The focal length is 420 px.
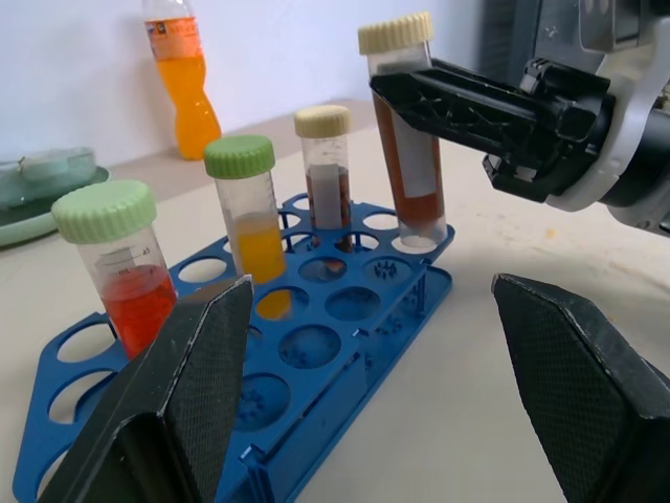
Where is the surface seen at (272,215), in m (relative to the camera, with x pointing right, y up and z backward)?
(-0.032, 0.019, -0.218)

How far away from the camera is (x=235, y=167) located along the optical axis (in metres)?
0.194

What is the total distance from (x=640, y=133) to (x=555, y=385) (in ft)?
0.484

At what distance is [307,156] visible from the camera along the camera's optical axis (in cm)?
25.9

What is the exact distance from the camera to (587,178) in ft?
0.602

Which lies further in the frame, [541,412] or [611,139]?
[611,139]

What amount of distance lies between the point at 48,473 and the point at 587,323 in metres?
0.189

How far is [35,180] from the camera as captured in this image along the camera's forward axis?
40.1cm

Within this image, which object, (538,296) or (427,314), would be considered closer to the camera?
(538,296)

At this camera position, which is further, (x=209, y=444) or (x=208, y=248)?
(x=208, y=248)

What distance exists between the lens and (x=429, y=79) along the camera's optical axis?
178 mm

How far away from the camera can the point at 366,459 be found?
0.597 feet

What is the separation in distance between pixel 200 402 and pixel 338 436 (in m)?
0.137

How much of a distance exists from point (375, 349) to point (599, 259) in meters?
0.191

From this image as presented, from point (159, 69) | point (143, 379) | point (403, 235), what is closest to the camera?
point (143, 379)

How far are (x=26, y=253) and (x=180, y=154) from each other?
0.277 metres

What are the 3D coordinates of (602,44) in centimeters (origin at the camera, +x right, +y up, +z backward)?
(12.0, 9.3, -18.4)

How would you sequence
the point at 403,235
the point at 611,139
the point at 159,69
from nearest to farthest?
1. the point at 611,139
2. the point at 403,235
3. the point at 159,69

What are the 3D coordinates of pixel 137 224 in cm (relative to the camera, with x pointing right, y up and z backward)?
(-7.4, 1.0, -15.6)

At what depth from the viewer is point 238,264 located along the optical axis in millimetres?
232

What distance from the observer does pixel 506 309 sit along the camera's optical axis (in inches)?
3.90

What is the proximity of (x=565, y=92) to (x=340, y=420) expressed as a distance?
0.576 ft

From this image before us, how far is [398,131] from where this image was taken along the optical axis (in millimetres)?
204
